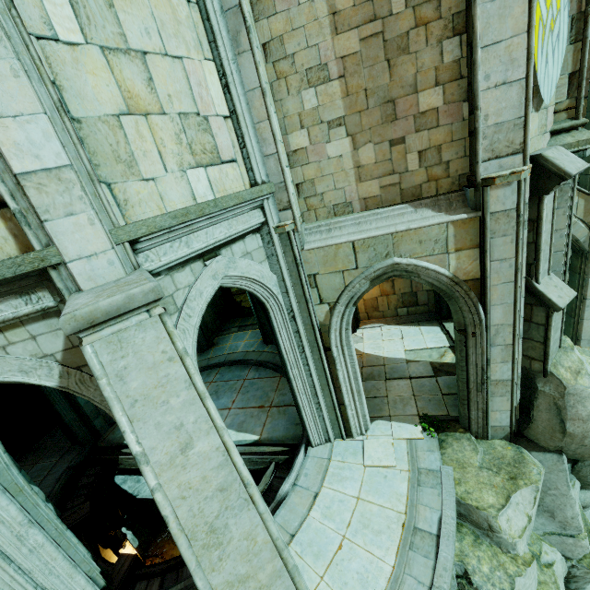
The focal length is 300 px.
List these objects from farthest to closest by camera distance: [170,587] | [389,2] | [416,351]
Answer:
1. [416,351]
2. [170,587]
3. [389,2]

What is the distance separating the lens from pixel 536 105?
5.24 meters

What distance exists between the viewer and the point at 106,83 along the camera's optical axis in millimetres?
3770

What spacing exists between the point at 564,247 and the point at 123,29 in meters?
8.97

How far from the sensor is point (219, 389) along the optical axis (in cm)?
1221

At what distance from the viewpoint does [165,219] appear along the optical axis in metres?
4.10

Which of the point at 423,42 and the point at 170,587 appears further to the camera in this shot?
the point at 170,587

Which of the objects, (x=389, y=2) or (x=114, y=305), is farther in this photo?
(x=389, y=2)

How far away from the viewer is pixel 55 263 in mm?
3297

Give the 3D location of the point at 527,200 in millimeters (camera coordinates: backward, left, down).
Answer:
(-5316, -4195, -1703)

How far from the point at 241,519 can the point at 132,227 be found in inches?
139

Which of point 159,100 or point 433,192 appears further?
point 433,192

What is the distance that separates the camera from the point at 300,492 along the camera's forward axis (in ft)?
24.2

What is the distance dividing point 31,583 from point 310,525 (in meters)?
5.13

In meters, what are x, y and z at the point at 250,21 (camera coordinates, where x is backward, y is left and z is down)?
(-5.11, 0.77, -4.73)

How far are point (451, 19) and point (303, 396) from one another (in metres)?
8.13

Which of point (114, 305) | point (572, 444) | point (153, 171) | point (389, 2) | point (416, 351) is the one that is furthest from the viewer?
point (416, 351)

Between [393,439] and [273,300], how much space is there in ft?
16.9

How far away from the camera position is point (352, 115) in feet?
18.6

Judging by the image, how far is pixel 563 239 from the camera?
20.9 ft

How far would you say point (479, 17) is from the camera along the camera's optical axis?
4.39m

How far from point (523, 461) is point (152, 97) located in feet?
33.5

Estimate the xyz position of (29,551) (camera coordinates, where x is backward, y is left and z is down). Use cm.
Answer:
(-502, 452, 437)
